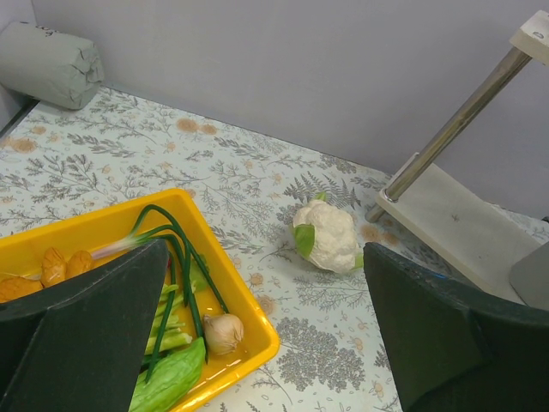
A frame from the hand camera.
What's the distance between the gripper's fingertips and the yellow tray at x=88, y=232 (millimeters)? Tell me briefly. -> Roughly 322 millimetres.
left/right distance from the fingertips to the metal bar at x=515, y=60
(in millimeters) Tell me briefly. -> From here, 280 millimetres to the right.
From where this photo was taken, how far away is the metal bar at x=515, y=60 (millimeters)? Tell me briefly. -> Somewhere near 375 millimetres.
